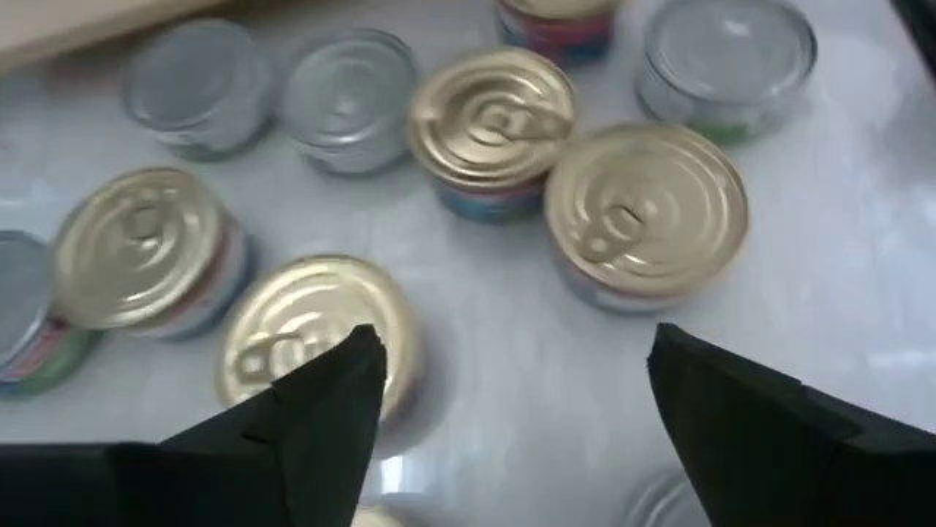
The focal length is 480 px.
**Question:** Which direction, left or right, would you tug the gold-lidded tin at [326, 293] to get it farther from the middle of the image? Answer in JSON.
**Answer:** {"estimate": "left"}

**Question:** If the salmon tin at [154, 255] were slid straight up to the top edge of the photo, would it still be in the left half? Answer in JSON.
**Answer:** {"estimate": "yes"}

